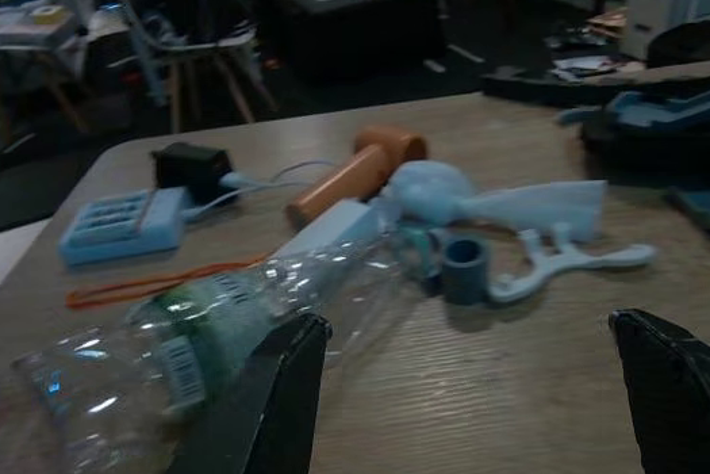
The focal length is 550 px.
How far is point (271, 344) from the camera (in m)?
0.095
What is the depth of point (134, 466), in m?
0.269
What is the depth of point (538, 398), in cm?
27.6
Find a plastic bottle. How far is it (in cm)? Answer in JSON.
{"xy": [129, 378], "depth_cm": 25.3}
